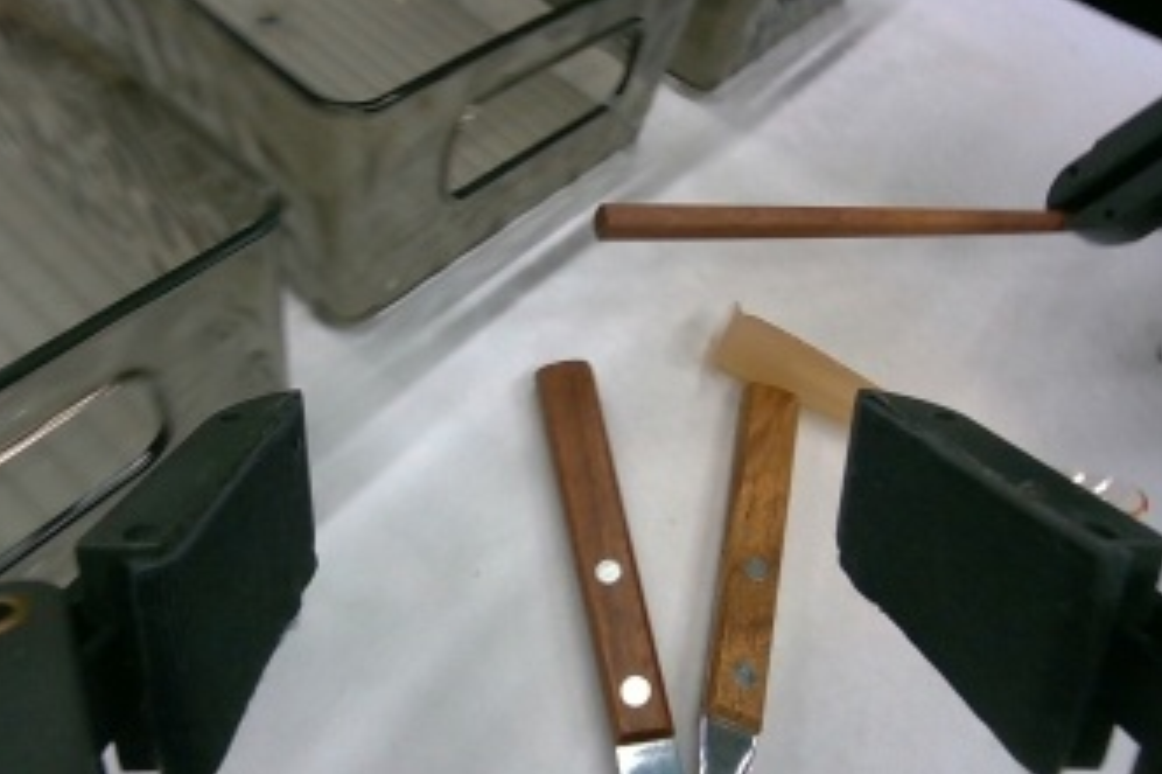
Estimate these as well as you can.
Prompt: Could you tell me the width of the riveted wooden handle at (607, 572)? Answer in centimetres. Answer in JSON.
Response: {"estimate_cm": 1.4}

Prompt: Longest visible extent of the riveted wooden handle at (607, 572)? Answer in centimetres. Answer in JSON.
Response: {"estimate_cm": 9.5}

Prompt: how far away is the riveted wooden handle at (607, 572) from the camera in this shot
Answer in centimetres. Answer in JSON.
Response: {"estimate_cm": 18.0}

